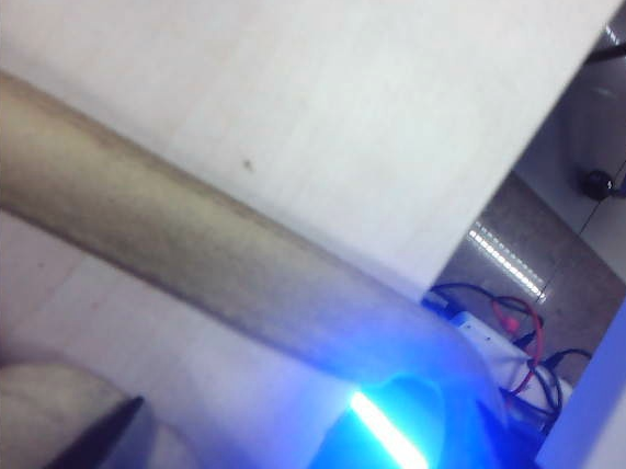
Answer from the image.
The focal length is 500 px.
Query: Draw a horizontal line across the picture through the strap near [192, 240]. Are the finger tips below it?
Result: yes
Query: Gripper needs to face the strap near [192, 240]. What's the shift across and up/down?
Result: left 2.9 cm, up 1.5 cm
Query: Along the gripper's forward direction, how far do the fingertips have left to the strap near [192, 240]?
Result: 3.5 cm
